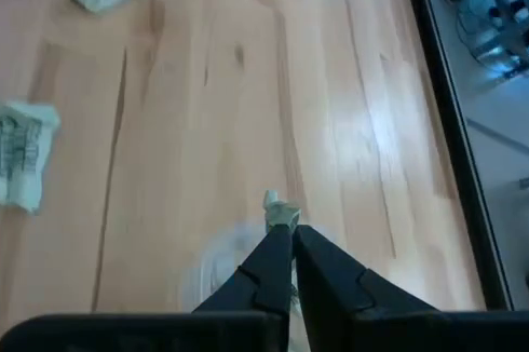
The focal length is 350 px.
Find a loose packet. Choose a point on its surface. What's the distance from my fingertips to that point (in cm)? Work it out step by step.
Where the fingertips would meet: at (300, 243), depth ≈ 10.9 cm
Loose packet: at (15, 153), depth ≈ 16.5 cm
Ahead = object depth - fingertip depth = 16.5 - 10.9 = 5.6 cm
Right of the fingertips ≈ -12.9 cm
Down from the fingertips ≈ -3.2 cm
Distance = √(ahead² + right² + down²) = √(5.6² + (-12.9)² + (-3.2)²) = 14.4 cm
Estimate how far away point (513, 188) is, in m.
2.368
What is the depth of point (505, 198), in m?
2.256
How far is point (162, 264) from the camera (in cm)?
19.2
